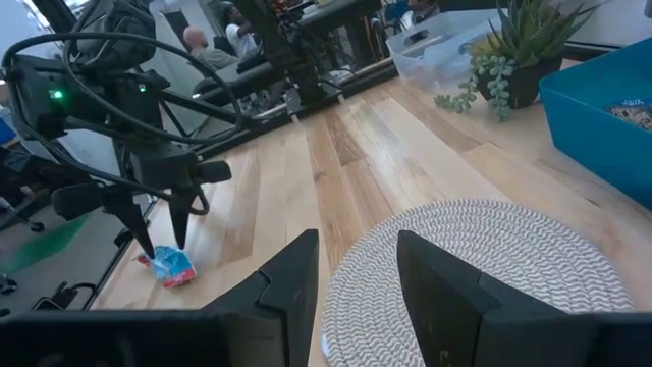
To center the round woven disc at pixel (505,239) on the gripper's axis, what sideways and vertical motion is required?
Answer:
It's 12.4 centimetres to the right and 7.0 centimetres down.
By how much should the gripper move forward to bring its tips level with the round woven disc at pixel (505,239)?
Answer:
Approx. 12.4 centimetres.
